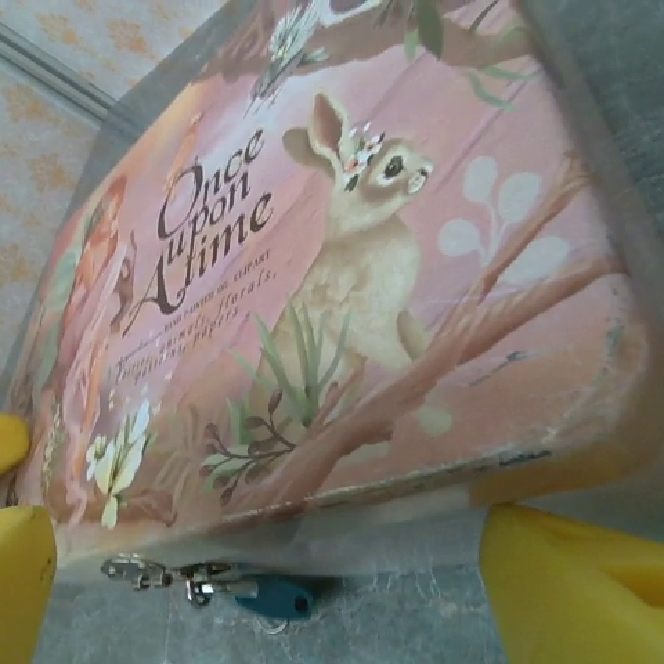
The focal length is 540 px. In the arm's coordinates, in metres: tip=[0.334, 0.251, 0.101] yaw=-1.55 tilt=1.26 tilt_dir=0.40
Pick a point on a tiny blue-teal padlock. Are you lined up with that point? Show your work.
Tiny blue-teal padlock: pixel (281, 598)
Going straight down, the gripper lands at: (272, 532)
Gap right in the image ≈ -0.065 m
Gap up in the image ≈ 0.004 m
Image right, in the arm's axes = (cos(yaw), sin(yaw)) = (cos(-1.55), sin(-1.55)) = (0.021, -1.000)
Image up, in the arm's axes = (-sin(yaw), cos(yaw)) = (1.000, 0.021)
Move = gap right × image right + gap up × image up = -0.065 × (0.021, -1.000) + 0.004 × (1.000, 0.021) = (0.003, 0.065) m
Goal = tip + move = (0.334, 0.251) + (0.003, 0.065) = (0.337, 0.316) m
Length of the move = √(0.003² + 0.065²) = 0.065 m
Lined up (within 0.02 m)? 0.065 ≥ 0.02, so no
